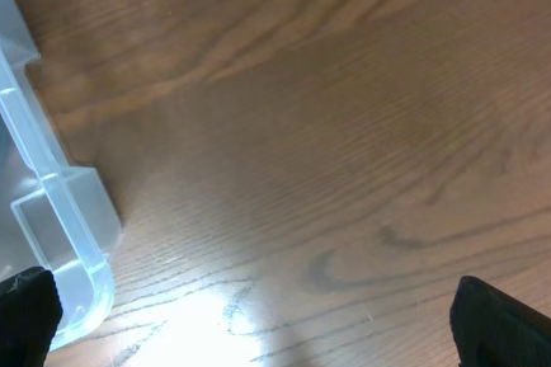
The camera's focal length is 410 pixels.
- Give me the depth of the container at <39, 216>. Measure in millimeters. Format: JSON
- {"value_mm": 344}
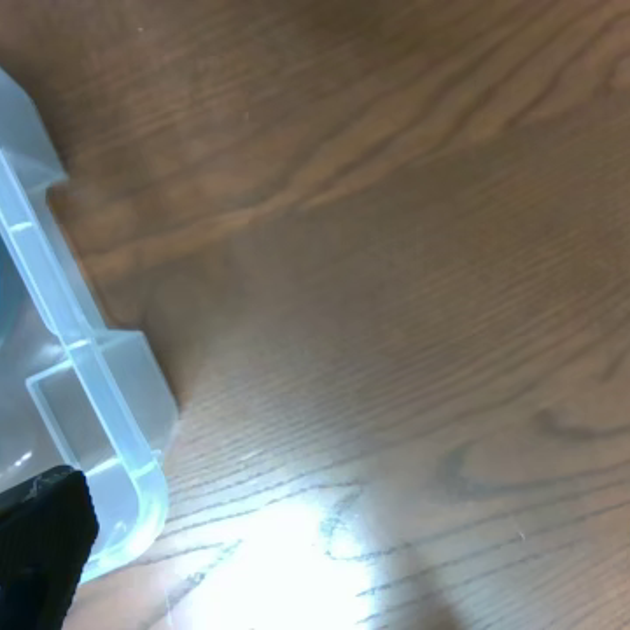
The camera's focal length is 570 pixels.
- Give me the depth of the container at <67, 401>. Measure in millimeters. Format: JSON
- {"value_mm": 344}
